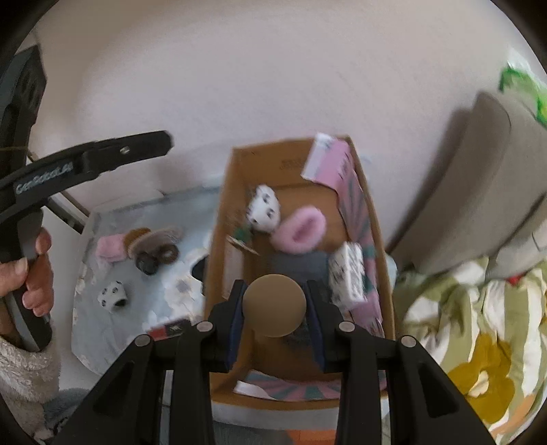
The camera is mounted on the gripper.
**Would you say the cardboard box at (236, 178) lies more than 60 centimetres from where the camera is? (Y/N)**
N

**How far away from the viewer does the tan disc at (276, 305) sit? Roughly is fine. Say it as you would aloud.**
ten centimetres

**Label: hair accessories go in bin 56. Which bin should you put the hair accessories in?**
The hair accessories should go in bin 56.

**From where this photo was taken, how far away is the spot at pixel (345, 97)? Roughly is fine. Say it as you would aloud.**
twenty-three centimetres

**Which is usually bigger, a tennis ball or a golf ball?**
A tennis ball

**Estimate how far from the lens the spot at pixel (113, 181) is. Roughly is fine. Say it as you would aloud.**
thirty-five centimetres

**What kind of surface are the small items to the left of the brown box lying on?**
They are lying on a pale, light grey surface.

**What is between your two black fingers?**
A round tan object is between your fingers.

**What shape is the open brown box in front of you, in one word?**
Rectangular

